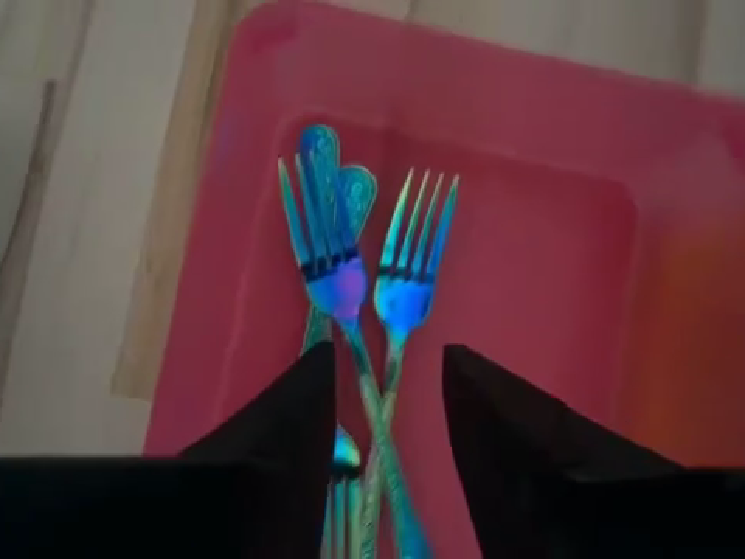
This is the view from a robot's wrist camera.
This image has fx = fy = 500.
forward distance from the fingertips along the gripper's axis to the red tray at (556, 233) (cm) = 12.5
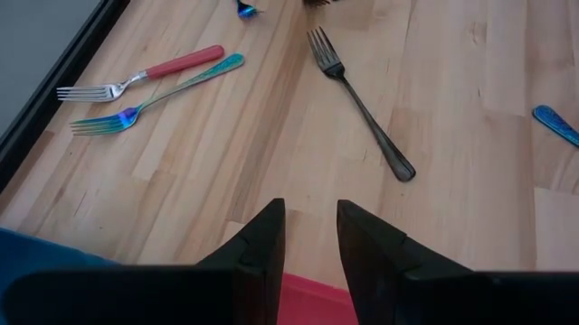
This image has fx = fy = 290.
forward distance from the fingertips along the gripper's axis to the red-handled fork at (145, 77) (cm) = 27.0
